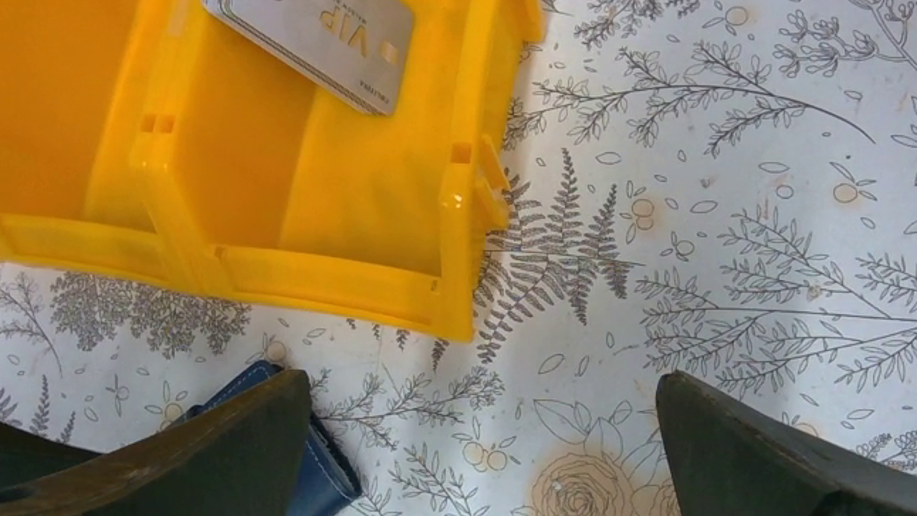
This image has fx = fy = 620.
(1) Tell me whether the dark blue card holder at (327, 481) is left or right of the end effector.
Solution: Left
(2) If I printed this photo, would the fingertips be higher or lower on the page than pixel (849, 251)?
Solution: Lower
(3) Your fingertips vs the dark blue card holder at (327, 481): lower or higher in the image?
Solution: Higher
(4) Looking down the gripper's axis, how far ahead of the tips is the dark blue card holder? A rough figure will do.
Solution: 0.03 m
